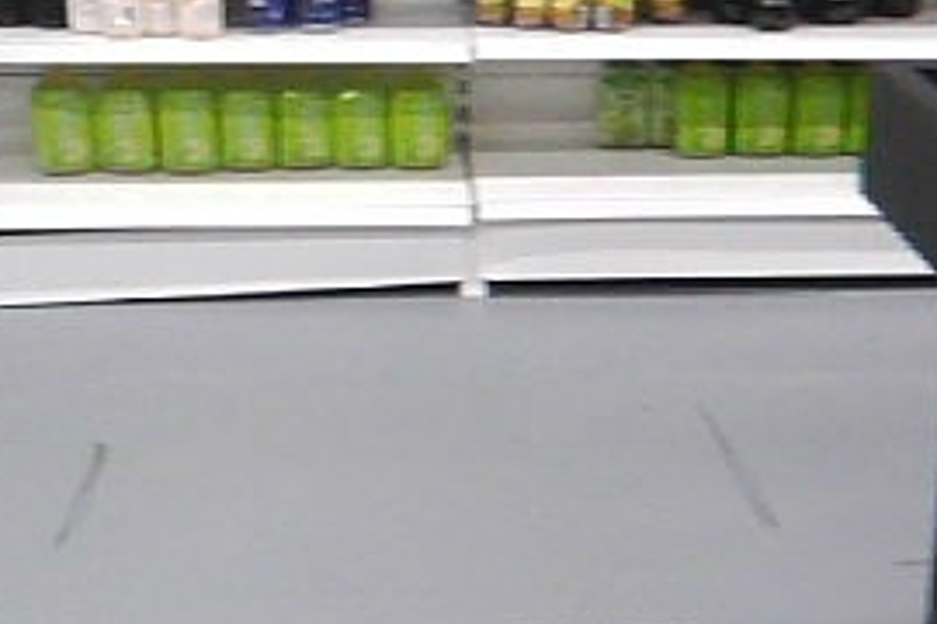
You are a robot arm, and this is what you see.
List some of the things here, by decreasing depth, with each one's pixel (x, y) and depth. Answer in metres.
- green bottle: [761, 123], 3.021 m
- green bottle: [702, 119], 3.006 m
- green bottle: [418, 105], 2.886 m
- green bottle: [359, 116], 2.883 m
- green bottle: [185, 116], 2.832 m
- green bottle: [60, 102], 2.808 m

